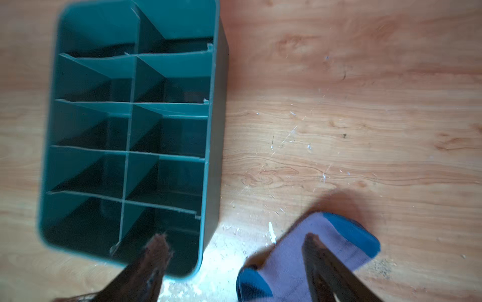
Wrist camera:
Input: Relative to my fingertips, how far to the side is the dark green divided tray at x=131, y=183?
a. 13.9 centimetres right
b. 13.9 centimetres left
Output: b
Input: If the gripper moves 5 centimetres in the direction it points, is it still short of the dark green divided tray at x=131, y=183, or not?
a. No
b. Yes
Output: b
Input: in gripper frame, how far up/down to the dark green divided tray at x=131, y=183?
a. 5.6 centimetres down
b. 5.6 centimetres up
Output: a
